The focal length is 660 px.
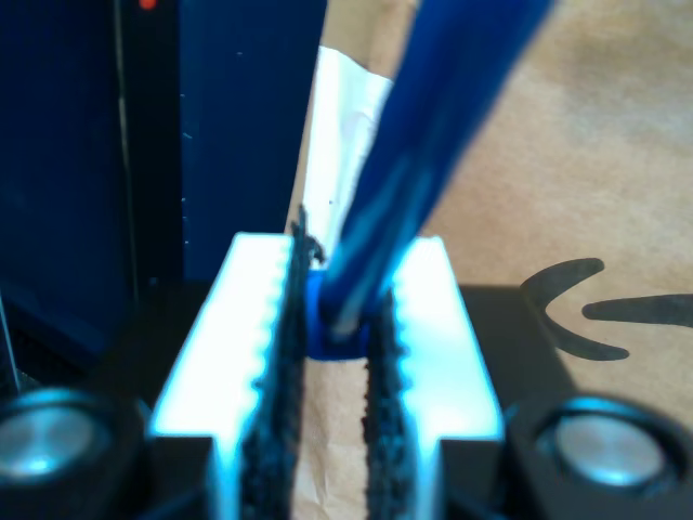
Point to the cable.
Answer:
[433, 164]

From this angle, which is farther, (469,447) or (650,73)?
(650,73)

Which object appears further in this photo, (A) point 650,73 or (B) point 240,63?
(B) point 240,63

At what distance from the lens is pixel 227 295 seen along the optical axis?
8.8 cm

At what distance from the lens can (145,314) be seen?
0.278 feet

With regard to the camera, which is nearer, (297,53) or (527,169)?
(527,169)

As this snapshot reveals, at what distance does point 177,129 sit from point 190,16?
0.070m

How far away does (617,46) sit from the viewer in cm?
21.9

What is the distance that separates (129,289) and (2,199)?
0.455ft

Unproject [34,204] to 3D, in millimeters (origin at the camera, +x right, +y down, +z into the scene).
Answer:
(-237, -40, 492)

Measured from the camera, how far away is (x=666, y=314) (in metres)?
0.261

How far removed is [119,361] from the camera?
7.5 centimetres

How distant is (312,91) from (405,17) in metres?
0.065

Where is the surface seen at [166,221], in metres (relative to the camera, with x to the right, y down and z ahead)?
(-0.125, -0.024, 0.440)

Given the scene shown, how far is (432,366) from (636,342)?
0.228m

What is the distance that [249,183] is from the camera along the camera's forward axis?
0.397 metres

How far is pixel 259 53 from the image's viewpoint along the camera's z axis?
353 millimetres

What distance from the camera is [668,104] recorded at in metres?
0.222
